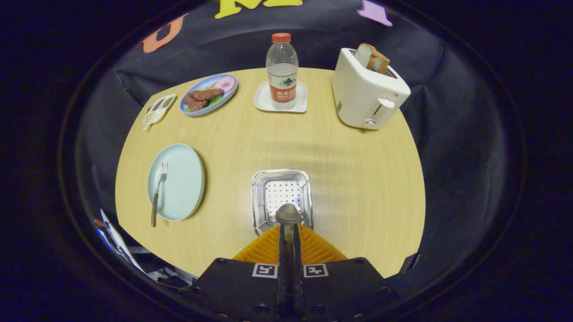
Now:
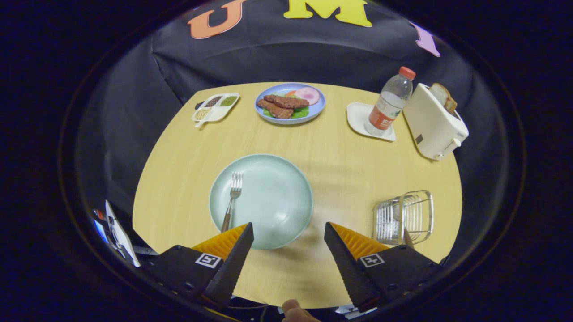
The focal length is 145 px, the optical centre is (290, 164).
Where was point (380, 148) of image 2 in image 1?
[285, 121]
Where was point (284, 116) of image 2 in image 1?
[196, 109]
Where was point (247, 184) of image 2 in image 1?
[169, 169]
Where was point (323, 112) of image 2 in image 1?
[234, 97]
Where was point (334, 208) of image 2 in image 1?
[227, 184]
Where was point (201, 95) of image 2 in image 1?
[152, 99]
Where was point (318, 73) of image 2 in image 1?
[248, 60]
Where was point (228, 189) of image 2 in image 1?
[159, 175]
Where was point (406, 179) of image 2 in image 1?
[317, 152]
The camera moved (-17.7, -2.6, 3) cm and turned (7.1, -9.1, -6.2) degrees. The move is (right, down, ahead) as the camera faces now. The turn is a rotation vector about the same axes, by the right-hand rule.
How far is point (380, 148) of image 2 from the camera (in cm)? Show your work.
Match in image 1: (285, 121)
Lens distortion: too large to triangulate
Estimated depth: about 31.6 cm
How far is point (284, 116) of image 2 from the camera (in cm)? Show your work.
Match in image 1: (196, 109)
Lens distortion: too large to triangulate
Estimated depth: about 34.2 cm
